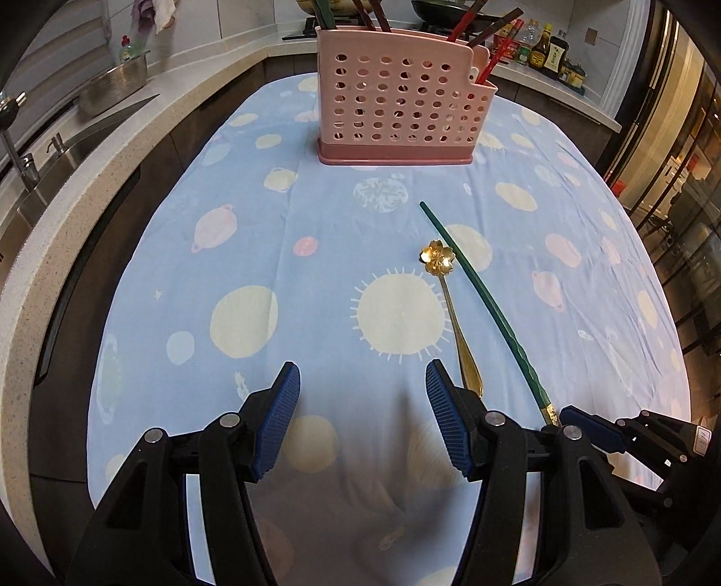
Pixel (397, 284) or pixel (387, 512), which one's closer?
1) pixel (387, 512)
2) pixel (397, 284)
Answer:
1
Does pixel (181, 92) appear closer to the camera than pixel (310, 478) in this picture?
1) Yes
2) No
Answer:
2
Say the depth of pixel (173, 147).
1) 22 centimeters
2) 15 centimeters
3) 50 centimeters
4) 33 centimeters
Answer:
4
